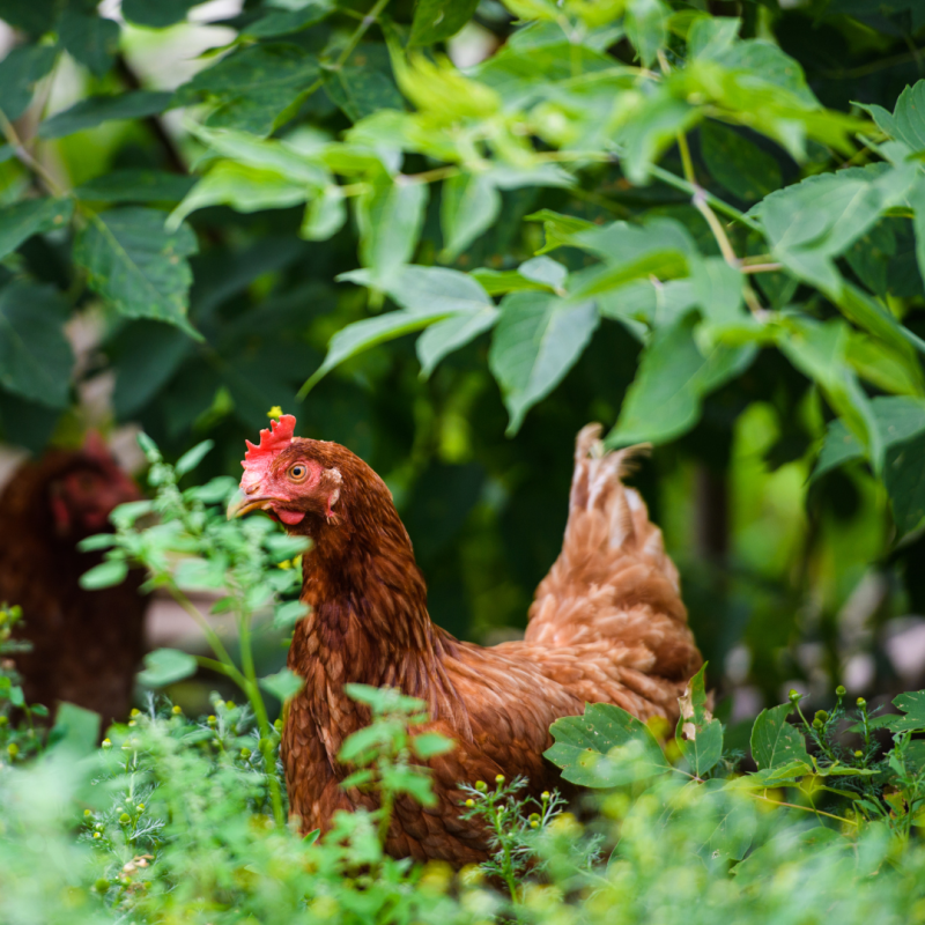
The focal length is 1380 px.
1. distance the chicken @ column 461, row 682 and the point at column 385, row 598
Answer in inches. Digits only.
3.2
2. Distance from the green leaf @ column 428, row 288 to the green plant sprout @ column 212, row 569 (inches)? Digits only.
7.0
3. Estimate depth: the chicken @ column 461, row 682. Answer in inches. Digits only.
36.5
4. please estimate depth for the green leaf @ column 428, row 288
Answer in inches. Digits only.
27.1
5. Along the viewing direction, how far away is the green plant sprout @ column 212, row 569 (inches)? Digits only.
27.0
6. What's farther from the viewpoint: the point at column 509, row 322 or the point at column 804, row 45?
point at column 804, row 45
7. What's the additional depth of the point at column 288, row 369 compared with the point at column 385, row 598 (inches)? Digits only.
11.9
